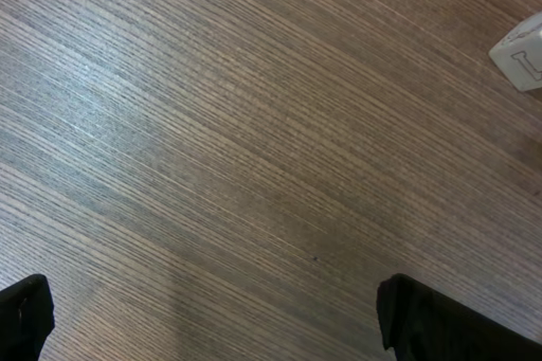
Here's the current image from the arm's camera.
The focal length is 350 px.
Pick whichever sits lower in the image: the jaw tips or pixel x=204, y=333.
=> pixel x=204, y=333
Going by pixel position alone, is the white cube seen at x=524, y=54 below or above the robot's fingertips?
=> above
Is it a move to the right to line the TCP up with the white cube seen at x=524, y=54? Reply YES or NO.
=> YES
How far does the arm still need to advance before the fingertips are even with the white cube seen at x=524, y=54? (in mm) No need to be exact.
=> ~114 mm
